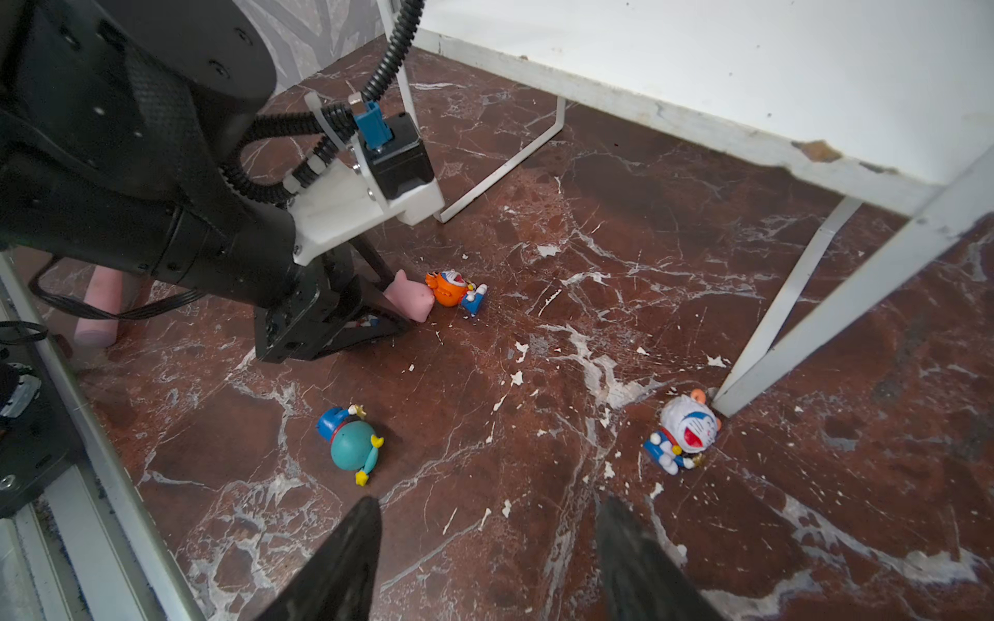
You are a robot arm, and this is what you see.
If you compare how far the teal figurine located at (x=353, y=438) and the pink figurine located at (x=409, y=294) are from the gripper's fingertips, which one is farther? The pink figurine.
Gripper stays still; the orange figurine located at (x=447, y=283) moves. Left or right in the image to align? Right.
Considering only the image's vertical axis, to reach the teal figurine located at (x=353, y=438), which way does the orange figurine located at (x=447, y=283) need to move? Down.
